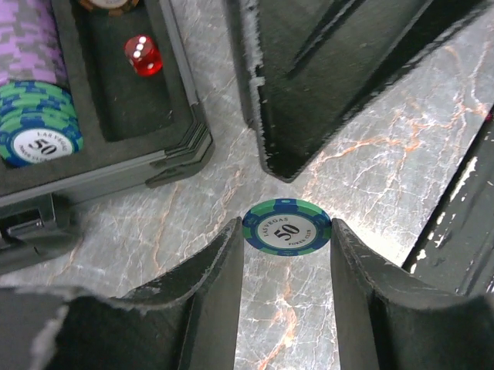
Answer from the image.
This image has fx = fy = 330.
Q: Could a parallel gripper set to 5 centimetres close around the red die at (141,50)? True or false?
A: true
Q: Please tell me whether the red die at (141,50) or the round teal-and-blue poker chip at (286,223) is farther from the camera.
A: the red die
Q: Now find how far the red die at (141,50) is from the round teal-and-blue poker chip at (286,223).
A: ~14.9 centimetres
